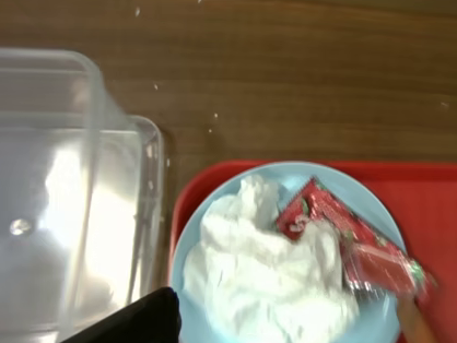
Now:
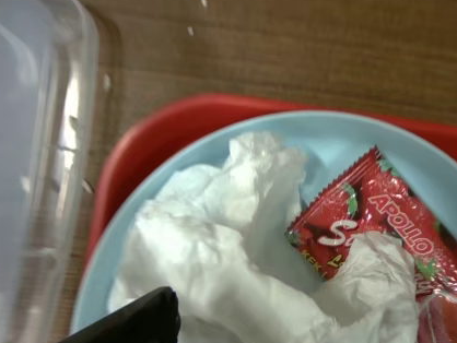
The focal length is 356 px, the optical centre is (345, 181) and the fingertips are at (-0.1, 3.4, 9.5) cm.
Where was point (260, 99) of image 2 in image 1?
[251, 160]
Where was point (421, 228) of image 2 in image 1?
[342, 215]
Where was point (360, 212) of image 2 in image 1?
[309, 211]
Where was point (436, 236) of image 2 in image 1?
[347, 215]
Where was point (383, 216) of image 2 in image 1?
[321, 212]
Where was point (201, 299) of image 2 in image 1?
[238, 249]
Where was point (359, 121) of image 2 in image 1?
[303, 165]
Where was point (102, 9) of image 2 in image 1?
[163, 126]
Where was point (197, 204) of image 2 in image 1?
[227, 213]
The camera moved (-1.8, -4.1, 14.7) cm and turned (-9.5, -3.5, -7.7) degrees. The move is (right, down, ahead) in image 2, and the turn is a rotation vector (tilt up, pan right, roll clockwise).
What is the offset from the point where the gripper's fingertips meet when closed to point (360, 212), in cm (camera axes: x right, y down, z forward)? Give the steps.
In image 1: (309, 211)
Lens distortion: small
Corrected for the turn = (309, 211) rotated by (9.5, 3.5, 7.7) degrees = (331, 148)
Disparity in y = 148 - 212 = -64 px
Pixels from centre = 148 - 181 = -33 px
Depth = (focal length · move down - pixels from centre · move ahead) / disparity = (356 · (-4.1) - (-33) · 14.7) / (-64) = (-1459.6 - (-485.1)) / (-64) = -974.5 / (-64) = 15.2 cm
Right of the camera = (x - centre x) · depth / focal length = (360 - 345) · 15.2 / 356 = 0.6 cm
Down from the camera = (y - centre y) · depth / focal length = (212 - 181) · 15.2 / 356 = 1.3 cm
Offset = (right, down, depth) - fingertips = (0.6, 1.3, 15.2) - (-0.1, 3.4, 9.5) = (0.7, -2.1, 5.7) cm
Would the fingertips close on that exact spot? no
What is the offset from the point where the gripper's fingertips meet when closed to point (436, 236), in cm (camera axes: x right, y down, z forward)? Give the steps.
In image 1: (347, 215)
Lens distortion: small
Corrected for the turn = (347, 215) rotated by (9.5, 3.5, 7.7) degrees = (368, 157)
Disparity in y = 157 - 236 = -79 px
Pixels from centre = 157 - 181 = -24 px
Depth = (focal length · move down - pixels from centre · move ahead) / disparity = (356 · (-4.1) - (-24) · 14.7) / (-79) = (-1459.6 - (-352.8)) / (-79) = -1106.8 / (-79) = 14.0 cm
Right of the camera = (x - centre x) · depth / focal length = (436 - 345) · 14.0 / 356 = 3.6 cm
Down from the camera = (y - centre y) · depth / focal length = (236 - 181) · 14.0 / 356 = 2.2 cm
Offset = (right, down, depth) - fingertips = (3.6, 2.2, 14.0) - (-0.1, 3.4, 9.5) = (3.7, -1.2, 4.5) cm
Would the fingertips close on that exact spot? no
